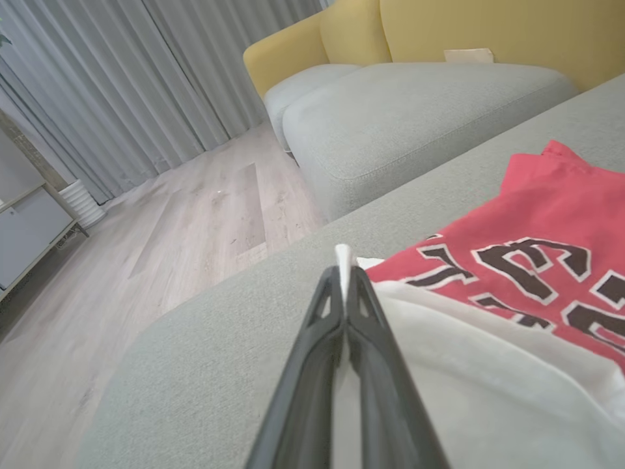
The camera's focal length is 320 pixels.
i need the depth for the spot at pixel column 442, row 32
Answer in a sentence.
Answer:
In camera coordinates, the spot at pixel column 442, row 32 has a depth of 102.8 centimeters.
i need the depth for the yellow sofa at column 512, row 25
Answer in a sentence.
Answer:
In camera coordinates, the yellow sofa at column 512, row 25 has a depth of 73.9 centimeters.
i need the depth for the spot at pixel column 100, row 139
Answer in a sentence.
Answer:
In camera coordinates, the spot at pixel column 100, row 139 has a depth of 343.3 centimeters.
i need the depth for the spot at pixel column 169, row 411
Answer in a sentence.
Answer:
In camera coordinates, the spot at pixel column 169, row 411 has a depth of 28.2 centimeters.
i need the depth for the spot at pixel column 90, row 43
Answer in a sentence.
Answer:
In camera coordinates, the spot at pixel column 90, row 43 has a depth of 306.0 centimeters.
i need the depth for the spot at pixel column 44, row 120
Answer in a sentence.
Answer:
In camera coordinates, the spot at pixel column 44, row 120 has a depth of 326.6 centimeters.
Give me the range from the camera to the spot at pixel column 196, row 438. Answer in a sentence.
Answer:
The camera sees the spot at pixel column 196, row 438 at a depth of 24.4 centimeters.
